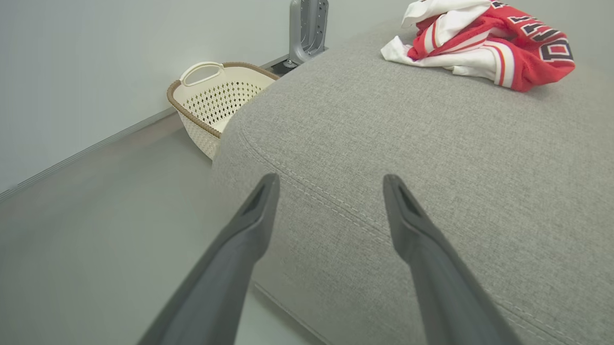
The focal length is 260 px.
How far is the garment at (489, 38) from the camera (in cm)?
27.5
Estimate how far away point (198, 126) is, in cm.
49.9
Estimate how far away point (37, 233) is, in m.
0.434
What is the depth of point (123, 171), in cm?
54.8
